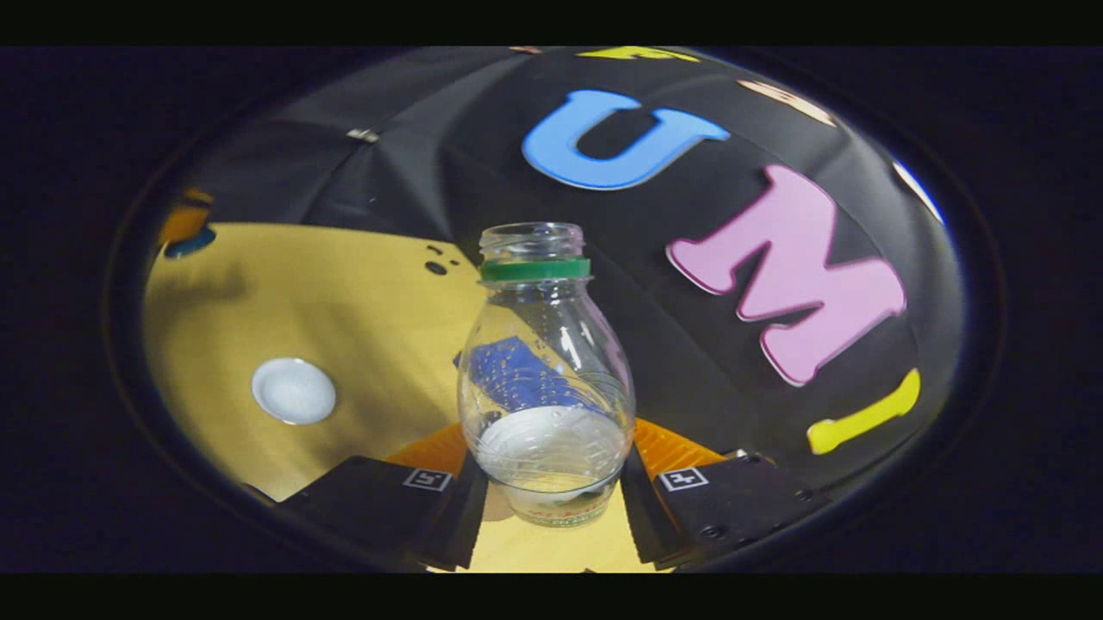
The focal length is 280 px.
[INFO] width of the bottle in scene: 60 millimeters
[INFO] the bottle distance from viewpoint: 85 millimeters
